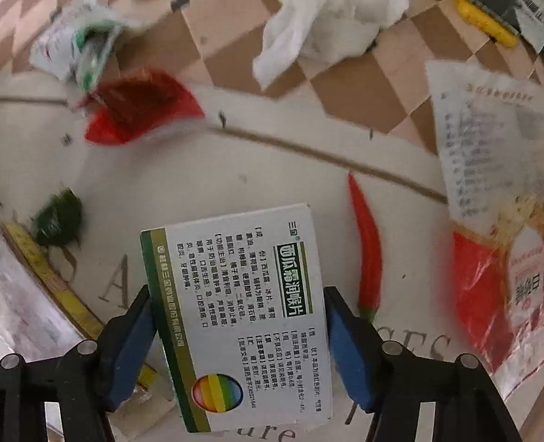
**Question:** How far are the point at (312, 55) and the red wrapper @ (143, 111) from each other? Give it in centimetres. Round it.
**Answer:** The direct distance between the point at (312, 55) and the red wrapper @ (143, 111) works out to 8 centimetres.

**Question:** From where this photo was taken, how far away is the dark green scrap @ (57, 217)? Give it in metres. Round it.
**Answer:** The dark green scrap @ (57, 217) has a depth from the camera of 0.11 metres.

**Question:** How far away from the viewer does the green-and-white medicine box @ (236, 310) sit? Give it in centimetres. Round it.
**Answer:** The distance from the camera to the green-and-white medicine box @ (236, 310) is 9 centimetres.

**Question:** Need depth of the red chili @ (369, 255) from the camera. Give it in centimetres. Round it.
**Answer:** Measured from the camera, the red chili @ (369, 255) is 11 centimetres away.

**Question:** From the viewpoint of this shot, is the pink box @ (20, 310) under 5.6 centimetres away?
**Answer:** No.

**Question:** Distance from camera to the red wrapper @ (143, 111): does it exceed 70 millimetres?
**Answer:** Yes.

